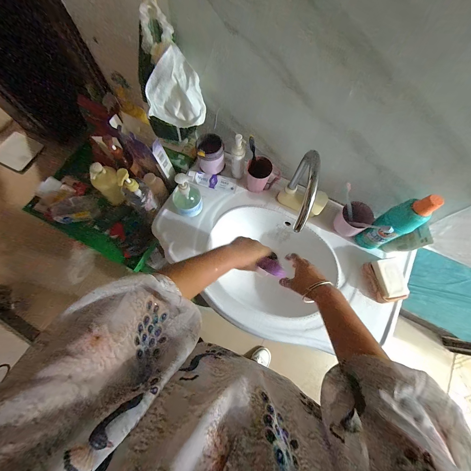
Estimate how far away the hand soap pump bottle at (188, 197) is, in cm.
64.8
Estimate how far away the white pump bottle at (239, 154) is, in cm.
69.0
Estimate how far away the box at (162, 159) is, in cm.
71.4
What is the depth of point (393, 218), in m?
0.56
